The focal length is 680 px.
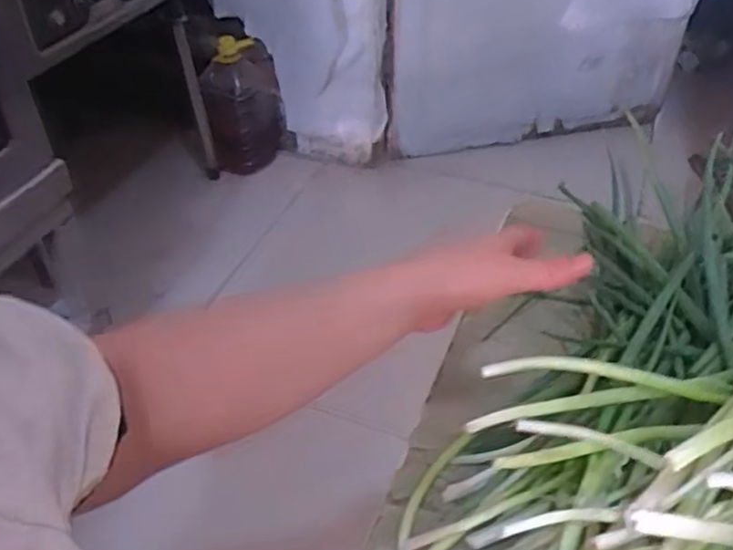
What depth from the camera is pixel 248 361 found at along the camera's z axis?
414 mm

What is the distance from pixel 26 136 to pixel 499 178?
4.390 ft

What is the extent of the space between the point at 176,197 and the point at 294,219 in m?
0.343

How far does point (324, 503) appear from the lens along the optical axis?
46.65 inches

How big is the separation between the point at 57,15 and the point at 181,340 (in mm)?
922

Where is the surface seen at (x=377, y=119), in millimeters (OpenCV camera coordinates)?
(30, -401, 1757)

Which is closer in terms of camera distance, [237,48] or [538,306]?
[538,306]

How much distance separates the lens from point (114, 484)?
0.421 meters

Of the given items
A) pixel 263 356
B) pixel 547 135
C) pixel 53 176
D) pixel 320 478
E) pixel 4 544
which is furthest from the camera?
pixel 547 135

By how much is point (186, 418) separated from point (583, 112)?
66.38 inches

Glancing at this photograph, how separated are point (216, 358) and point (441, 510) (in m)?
0.225

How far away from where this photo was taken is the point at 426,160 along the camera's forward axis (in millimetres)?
1929

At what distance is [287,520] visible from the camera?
47.13 inches

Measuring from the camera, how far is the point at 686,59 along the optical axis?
2.242 meters

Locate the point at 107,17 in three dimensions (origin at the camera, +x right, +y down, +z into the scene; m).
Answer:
(-0.474, -0.470, 1.243)

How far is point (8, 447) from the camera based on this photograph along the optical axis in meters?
0.278

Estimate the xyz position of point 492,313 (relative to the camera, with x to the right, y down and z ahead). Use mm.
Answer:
(121, 37, 655)

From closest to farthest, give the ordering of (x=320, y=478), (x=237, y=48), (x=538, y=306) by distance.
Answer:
(x=538, y=306)
(x=320, y=478)
(x=237, y=48)

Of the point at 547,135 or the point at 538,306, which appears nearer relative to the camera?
the point at 538,306

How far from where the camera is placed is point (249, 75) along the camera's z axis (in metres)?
1.778

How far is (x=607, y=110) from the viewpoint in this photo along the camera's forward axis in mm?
1848

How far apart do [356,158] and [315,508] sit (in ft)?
3.193
